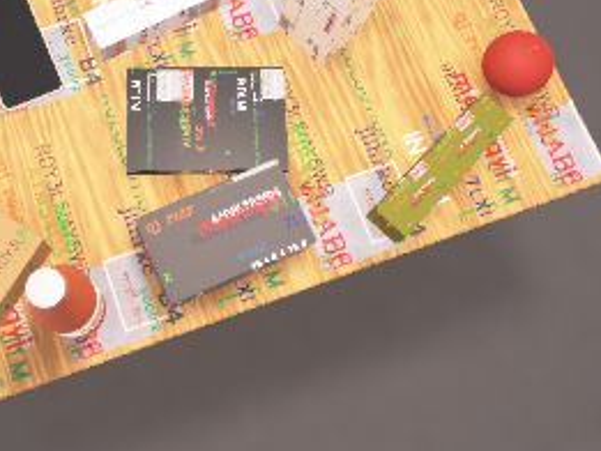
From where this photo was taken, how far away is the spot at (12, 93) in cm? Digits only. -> 80.4
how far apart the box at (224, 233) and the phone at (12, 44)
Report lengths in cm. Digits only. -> 33.7
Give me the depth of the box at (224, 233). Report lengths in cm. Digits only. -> 76.4
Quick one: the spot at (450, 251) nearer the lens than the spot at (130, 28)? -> No
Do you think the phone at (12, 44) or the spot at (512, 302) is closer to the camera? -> phone at (12, 44)
